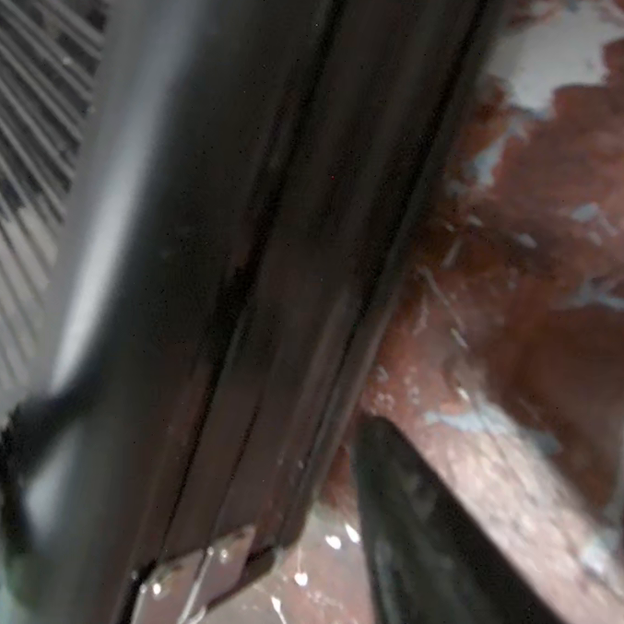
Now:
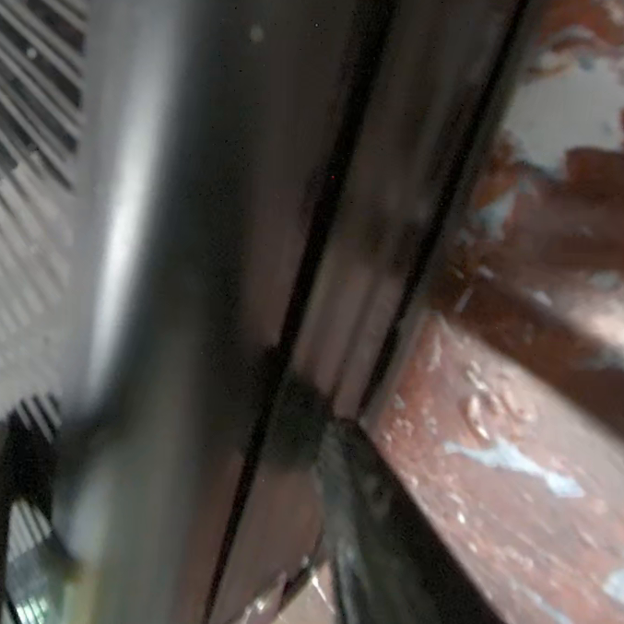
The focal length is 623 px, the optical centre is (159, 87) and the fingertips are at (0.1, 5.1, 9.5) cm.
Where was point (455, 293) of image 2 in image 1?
[444, 246]
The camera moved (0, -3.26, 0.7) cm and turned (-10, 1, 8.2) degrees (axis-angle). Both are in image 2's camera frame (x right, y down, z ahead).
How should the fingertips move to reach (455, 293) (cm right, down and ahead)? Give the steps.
Match in image 1: (444, 246)
Lens distortion: small
Corrected for the turn = (444, 246) rotated by (10, -1, -8.2) degrees = (436, 94)
Shift in y = 94 - 293 = -199 px
Pixels from centre = 94 - 87 = 7 px
Depth = (focal length * move down - pixels from centre * move ahead) / shift = (623 * (-3.26) - 7 * 0.7) / (-199) = (-2030.98 - 4.9) / (-199) = -2035.88 / (-199) = 10.2 cm
Right of the camera: about 4.9 cm
Down from the camera: about 3.2 cm
From the fingertips = (right, down, depth) - fingertips = (4.9, 3.2, 10.2) - (0.1, 5.1, 9.5) = (4.8, -1.9, 0.7) cm
Between the fingers? no
